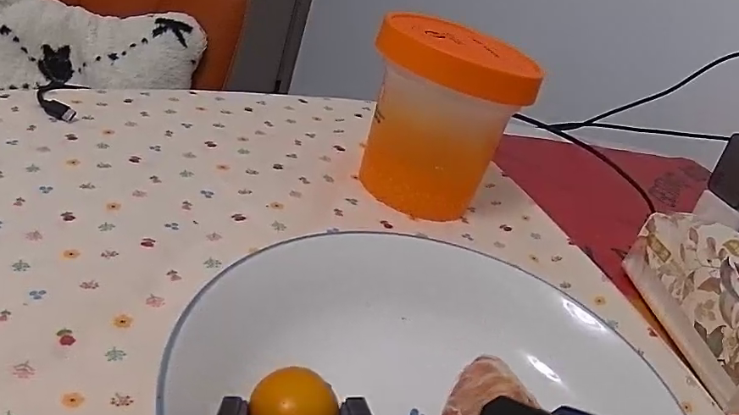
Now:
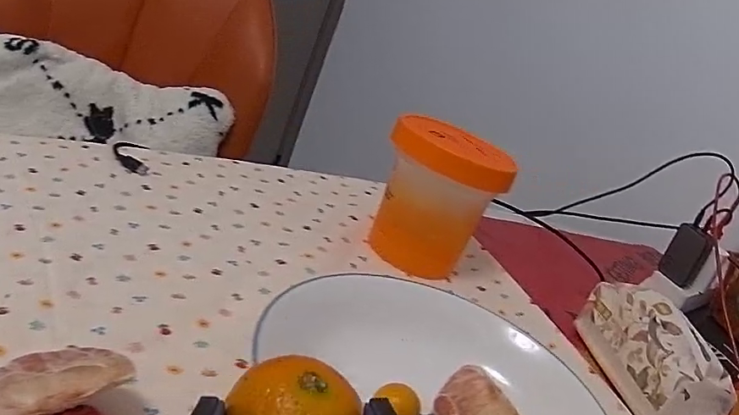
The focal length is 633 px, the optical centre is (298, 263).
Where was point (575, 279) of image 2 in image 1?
[619, 207]
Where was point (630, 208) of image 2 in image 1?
[671, 117]
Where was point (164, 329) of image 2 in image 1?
[66, 337]
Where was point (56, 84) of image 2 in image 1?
[3, 29]
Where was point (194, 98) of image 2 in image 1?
[159, 25]
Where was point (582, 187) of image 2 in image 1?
[614, 96]
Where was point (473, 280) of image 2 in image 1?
[495, 218]
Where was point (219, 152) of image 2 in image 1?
[191, 82]
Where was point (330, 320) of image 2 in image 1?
[295, 305]
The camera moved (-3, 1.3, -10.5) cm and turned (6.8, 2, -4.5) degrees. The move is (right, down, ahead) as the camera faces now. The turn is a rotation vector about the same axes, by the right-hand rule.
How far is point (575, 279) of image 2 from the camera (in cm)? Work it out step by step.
Same point in image 1: (619, 207)
Lens distortion: too large to triangulate
Depth: about 59.4 cm
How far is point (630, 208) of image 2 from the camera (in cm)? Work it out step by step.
Same point in image 1: (671, 117)
Lens distortion: too large to triangulate
Depth: about 93.4 cm
